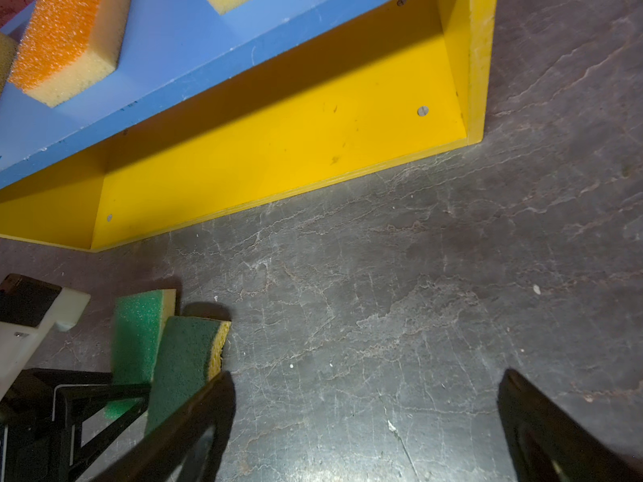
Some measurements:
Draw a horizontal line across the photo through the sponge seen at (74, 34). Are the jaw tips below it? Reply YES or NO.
YES.
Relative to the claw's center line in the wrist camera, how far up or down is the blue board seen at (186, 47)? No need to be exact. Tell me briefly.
Just 108 mm up.
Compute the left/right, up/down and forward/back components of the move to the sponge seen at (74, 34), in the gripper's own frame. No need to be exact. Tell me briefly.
You'd move 174 mm left, 117 mm up and 130 mm forward.
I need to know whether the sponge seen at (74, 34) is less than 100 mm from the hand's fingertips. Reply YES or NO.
NO
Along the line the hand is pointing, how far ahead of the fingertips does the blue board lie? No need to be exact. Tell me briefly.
Close to 112 mm.
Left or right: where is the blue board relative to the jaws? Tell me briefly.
Looks like left.
